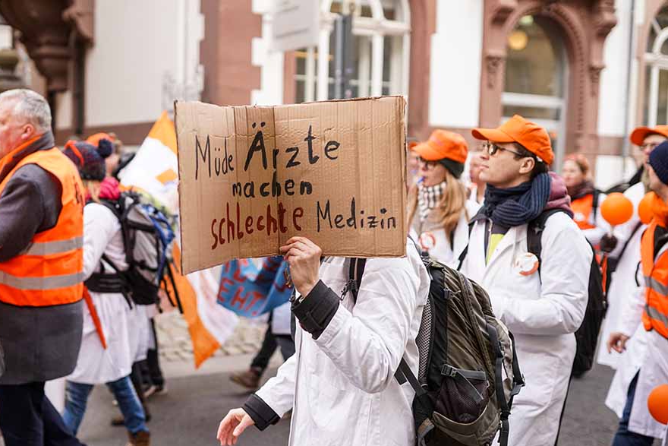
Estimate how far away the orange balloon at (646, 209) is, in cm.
405.9
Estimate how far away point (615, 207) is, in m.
5.609
